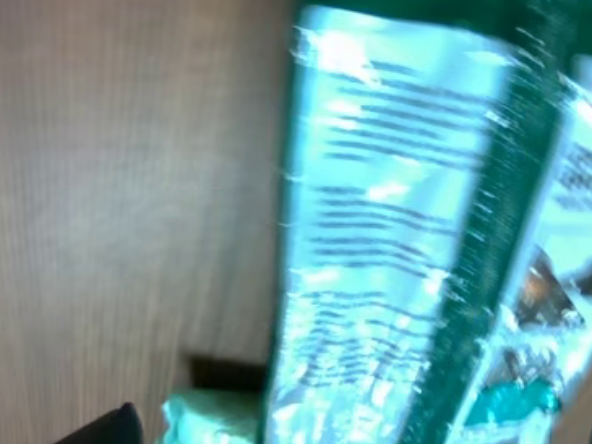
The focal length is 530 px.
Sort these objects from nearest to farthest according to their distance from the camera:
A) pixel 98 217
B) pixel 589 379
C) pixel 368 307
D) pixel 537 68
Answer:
pixel 537 68 → pixel 368 307 → pixel 98 217 → pixel 589 379

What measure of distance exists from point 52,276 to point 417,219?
0.14m

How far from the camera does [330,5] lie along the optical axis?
0.433 ft

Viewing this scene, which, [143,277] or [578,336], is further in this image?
[143,277]

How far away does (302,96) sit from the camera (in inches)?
5.57

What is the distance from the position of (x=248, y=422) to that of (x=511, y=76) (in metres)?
0.17

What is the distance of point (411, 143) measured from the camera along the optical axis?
0.469 ft

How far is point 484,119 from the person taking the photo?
139mm

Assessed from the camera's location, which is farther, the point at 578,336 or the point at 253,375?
the point at 253,375

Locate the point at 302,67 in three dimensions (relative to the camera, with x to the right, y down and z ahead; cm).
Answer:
(0.2, -4.0, 13.9)

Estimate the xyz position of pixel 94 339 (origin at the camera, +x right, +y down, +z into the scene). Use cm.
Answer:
(-8.1, 4.8, 22.4)

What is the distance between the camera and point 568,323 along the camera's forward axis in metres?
0.17

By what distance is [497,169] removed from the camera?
0.14m

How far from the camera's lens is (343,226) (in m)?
0.15

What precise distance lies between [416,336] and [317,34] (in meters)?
0.10

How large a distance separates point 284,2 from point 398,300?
0.09 m

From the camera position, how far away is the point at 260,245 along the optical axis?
19.2 cm

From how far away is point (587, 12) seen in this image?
129mm

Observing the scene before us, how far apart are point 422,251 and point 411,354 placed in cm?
3.9

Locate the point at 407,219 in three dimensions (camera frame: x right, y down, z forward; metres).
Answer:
(0.033, -0.001, 0.152)

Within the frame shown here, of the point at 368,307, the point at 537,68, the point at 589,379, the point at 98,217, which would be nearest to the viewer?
the point at 537,68
